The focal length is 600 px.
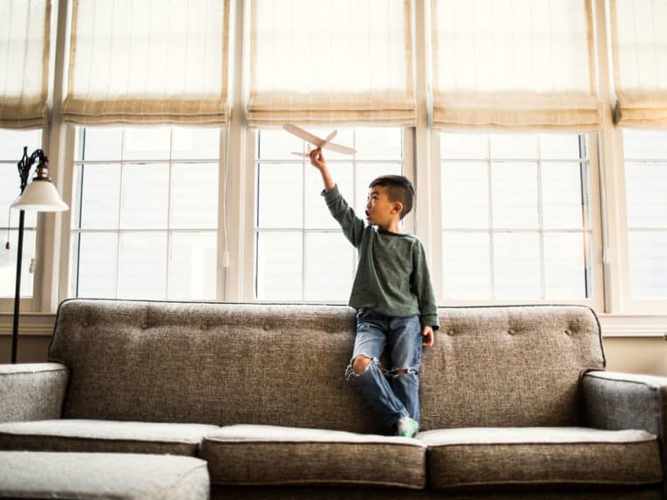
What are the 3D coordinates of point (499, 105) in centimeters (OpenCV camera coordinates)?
(83, -72, 301)

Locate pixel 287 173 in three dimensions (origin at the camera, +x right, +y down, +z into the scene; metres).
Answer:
(-0.24, -0.40, 3.14)

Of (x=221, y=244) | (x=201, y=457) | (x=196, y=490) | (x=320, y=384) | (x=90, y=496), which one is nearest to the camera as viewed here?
(x=90, y=496)

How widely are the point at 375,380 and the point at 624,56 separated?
2.15 metres

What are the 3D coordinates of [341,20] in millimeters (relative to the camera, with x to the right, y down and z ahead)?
(43, -1188, 3117)

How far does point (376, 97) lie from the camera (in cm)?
302

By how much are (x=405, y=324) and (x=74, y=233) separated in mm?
1825

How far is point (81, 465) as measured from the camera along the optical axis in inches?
55.3

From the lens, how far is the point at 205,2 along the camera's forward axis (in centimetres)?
316

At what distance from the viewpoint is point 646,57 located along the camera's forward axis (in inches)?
121

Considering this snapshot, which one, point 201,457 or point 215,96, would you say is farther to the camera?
point 215,96

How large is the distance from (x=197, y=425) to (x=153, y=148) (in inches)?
64.1

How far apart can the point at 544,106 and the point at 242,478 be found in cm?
228

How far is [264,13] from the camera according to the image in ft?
10.3

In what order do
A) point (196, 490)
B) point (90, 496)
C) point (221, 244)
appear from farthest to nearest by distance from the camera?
point (221, 244) → point (196, 490) → point (90, 496)

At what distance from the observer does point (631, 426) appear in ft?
6.54

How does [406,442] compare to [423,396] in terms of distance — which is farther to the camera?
[423,396]

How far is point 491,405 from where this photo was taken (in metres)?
2.34

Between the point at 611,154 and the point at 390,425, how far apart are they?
1858 millimetres

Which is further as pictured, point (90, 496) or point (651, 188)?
point (651, 188)

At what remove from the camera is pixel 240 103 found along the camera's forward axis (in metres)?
3.11

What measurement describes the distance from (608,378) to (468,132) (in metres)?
1.37

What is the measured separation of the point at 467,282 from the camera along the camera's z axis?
10.0ft
